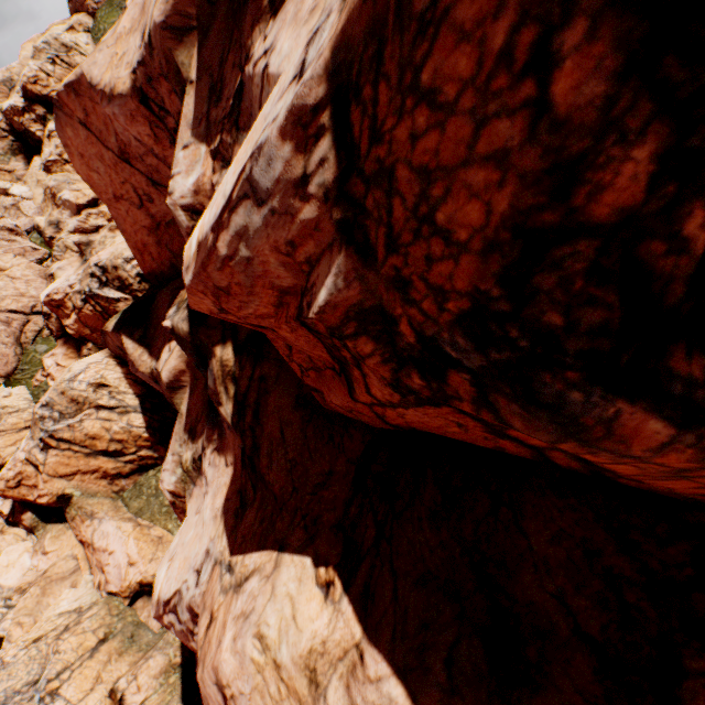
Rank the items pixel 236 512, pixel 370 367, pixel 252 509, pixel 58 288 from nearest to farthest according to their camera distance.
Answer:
pixel 370 367 → pixel 252 509 → pixel 236 512 → pixel 58 288

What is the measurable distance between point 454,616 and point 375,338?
223 inches

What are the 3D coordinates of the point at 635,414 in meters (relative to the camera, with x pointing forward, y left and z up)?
(3.85, -3.08, -0.68)

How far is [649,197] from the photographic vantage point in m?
2.95

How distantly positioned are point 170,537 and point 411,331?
1095 inches

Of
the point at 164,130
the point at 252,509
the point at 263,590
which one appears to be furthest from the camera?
the point at 164,130

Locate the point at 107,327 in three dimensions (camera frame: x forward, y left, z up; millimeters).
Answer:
(28375, 19729, 1995)

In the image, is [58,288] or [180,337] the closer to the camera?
[180,337]

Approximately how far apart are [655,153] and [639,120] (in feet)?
1.05

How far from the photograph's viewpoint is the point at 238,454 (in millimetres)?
13812

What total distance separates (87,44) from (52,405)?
50.6 m

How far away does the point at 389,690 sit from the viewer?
6457 mm

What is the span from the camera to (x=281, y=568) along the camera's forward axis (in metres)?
9.47

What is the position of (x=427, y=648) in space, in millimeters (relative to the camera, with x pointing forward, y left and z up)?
(6625, -1418, -5559)

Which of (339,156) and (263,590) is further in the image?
(263,590)

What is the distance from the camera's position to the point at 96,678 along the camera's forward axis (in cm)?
1905

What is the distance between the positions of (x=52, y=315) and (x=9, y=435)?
1110cm

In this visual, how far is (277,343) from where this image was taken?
1059 cm

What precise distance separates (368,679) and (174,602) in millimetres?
10771

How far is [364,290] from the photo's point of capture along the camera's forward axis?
5.44 metres

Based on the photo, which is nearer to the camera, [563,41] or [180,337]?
[563,41]

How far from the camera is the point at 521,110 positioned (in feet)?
9.02

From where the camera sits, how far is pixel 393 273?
194 inches
